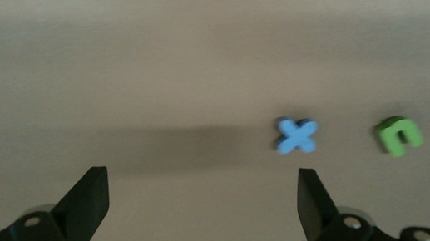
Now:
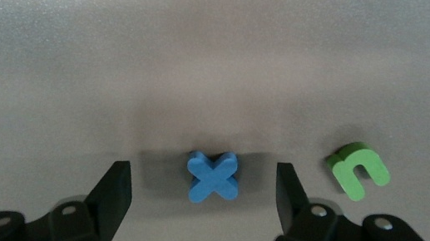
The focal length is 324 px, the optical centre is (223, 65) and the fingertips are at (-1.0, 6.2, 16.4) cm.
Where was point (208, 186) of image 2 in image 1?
[294, 141]
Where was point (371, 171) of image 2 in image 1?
[409, 135]
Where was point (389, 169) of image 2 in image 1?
[421, 136]
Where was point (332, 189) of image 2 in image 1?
[378, 150]
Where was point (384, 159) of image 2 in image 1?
[418, 128]
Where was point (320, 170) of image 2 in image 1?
[370, 135]
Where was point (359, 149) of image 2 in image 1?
[401, 119]
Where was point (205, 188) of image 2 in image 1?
[292, 142]
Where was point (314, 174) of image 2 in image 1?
[365, 138]
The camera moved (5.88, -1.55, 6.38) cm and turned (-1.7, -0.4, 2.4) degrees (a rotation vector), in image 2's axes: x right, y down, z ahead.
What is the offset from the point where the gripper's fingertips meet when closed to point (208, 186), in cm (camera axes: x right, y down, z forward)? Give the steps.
In image 1: (294, 141)
Lens distortion: small
Without the rotation = (294, 141) rotated by (1.7, 0.4, -2.4) degrees = (299, 128)
Shift in x = 299 - 208 = 91 px
Pixels from centre = 299 - 223 = 76 px
Depth = (focal length · move right - pixels from centre · move ahead) / shift = (324 · 5.88 - 76 · 6.38) / 91 = (1905.12 - 484.88) / 91 = 1420.24 / 91 = 15.6 cm
Right of the camera = (x - centre x) · depth / focal length = (208 - 223) · 15.6 / 324 = -0.7 cm
Down from the camera = (y - centre y) · depth / focal length = (186 - 65) · 15.6 / 324 = 5.8 cm
Offset = (right, down, depth) - fingertips = (-0.7, 5.8, 15.6) - (-1.0, 6.2, 16.4) = (0.3, -0.4, -0.8) cm
Would the fingertips close on that exact spot? yes
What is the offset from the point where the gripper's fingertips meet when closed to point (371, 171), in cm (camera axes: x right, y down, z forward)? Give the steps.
In image 1: (409, 135)
Lens distortion: small
Without the rotation = (409, 135) rotated by (1.7, 0.4, -2.4) degrees = (414, 117)
Shift in y = 117 - 171 = -54 px
Pixels from centre = 117 - 65 = 52 px
Depth = (focal length · move down - pixels from centre · move ahead) / shift = (324 · (-1.55) - 52 · 6.38) / (-54) = (-502.2 - 331.76) / (-54) = -833.96 / (-54) = 15.4 cm
Right of the camera = (x - centre x) · depth / focal length = (371 - 223) · 15.4 / 324 = 7.0 cm
Down from the camera = (y - centre y) · depth / focal length = (171 - 65) · 15.4 / 324 = 5.0 cm
Offset = (right, down, depth) - fingertips = (7.0, 5.0, 15.4) - (-1.0, 6.2, 16.4) = (8.0, -1.2, -1.0) cm
Would the fingertips close on that exact spot? no
